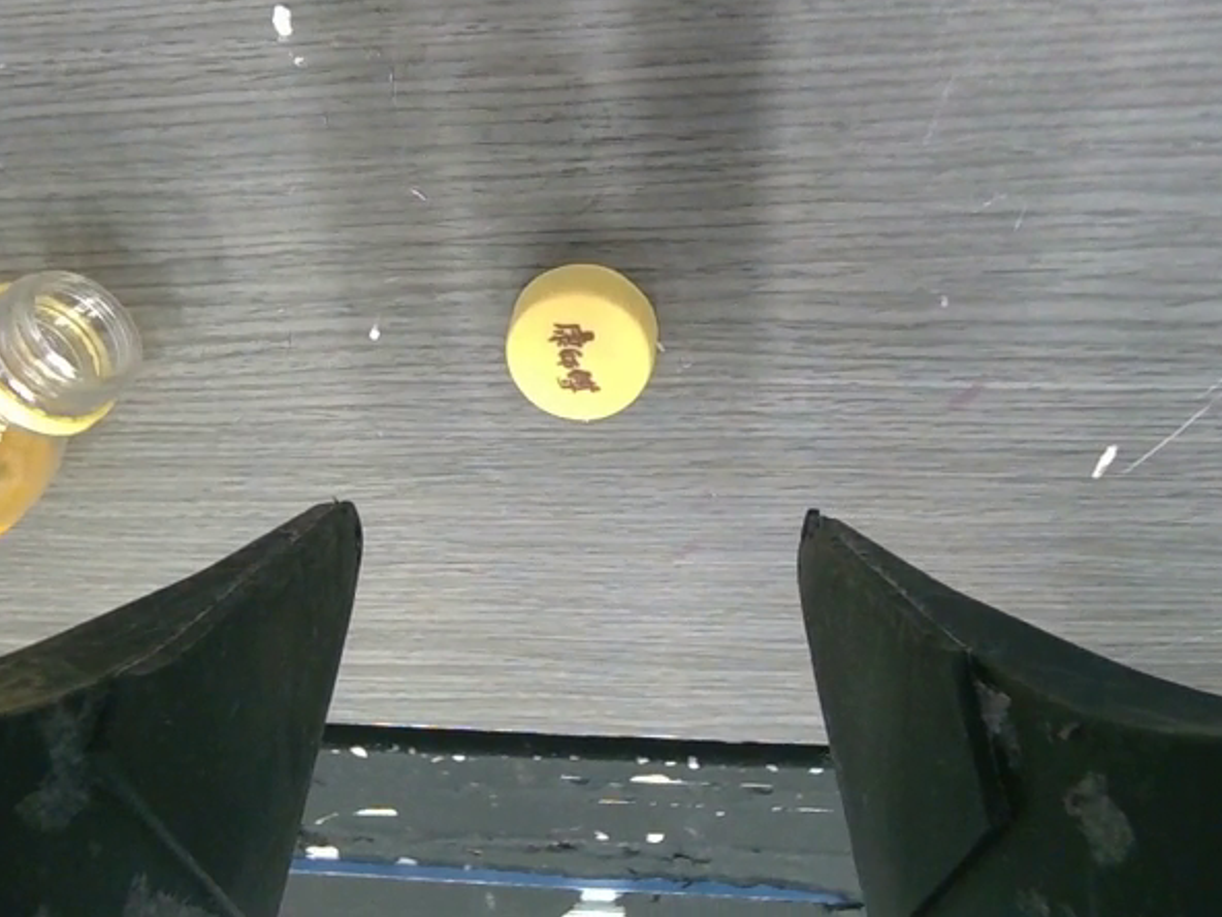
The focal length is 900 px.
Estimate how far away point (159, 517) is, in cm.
22.6
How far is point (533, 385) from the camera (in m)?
0.18
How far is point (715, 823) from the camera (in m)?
0.27
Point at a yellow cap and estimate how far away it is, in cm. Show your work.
Position in the image: (583, 333)
Edge pixels: (569, 419), (595, 266)
Span in pixels = sqrt((595 - 569)^2 + (419 - 266)^2) = 155 px
Actual span ≈ 3.1 cm
Distance = focal length * actual span / span in pixels = 900 * 3.1 / 155 = 18.0 cm
